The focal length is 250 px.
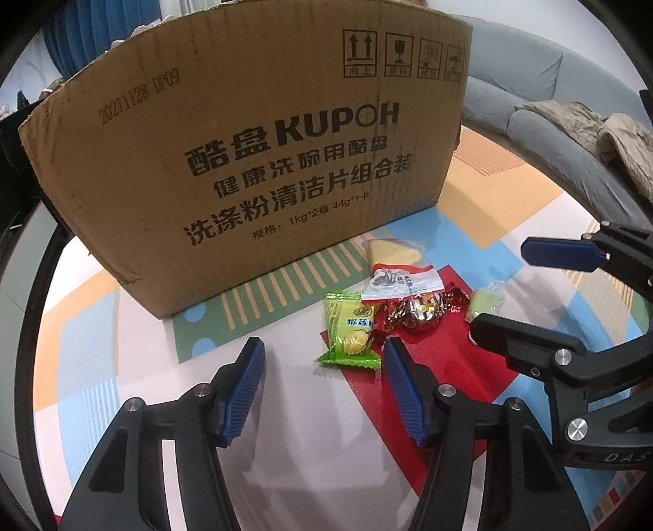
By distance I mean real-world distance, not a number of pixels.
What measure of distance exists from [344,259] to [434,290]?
66mm

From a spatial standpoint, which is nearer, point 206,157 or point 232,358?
point 206,157

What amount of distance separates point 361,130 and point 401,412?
130mm

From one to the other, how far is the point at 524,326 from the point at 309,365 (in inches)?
4.17

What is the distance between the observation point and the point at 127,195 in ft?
0.257

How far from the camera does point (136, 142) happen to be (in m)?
0.066

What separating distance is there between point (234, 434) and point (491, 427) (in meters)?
0.086

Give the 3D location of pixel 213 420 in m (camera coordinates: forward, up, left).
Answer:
(0.065, -0.046, 0.035)

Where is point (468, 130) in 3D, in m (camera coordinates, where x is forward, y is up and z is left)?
(0.321, 0.252, -0.247)

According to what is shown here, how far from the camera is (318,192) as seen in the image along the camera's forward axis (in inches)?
5.11

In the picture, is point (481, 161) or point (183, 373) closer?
point (183, 373)

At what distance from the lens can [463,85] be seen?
0.341ft

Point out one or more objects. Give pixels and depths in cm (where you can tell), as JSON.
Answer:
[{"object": "clear bag", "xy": [394, 255]}, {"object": "pale green wrapped candy", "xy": [486, 304], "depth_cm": 12.7}, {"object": "jacket", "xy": [592, 131]}, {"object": "red foil candy", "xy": [420, 315], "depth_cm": 12.1}, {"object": "brown cardboard box", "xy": [245, 163], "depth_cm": 9.8}, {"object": "green durian candy packet", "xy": [349, 329], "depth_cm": 12.4}]

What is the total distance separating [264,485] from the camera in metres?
0.090

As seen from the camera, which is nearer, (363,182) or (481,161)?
(363,182)

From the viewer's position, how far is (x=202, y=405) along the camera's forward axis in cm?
6.7

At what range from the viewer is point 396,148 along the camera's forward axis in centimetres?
12.7

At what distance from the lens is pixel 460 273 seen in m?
0.155
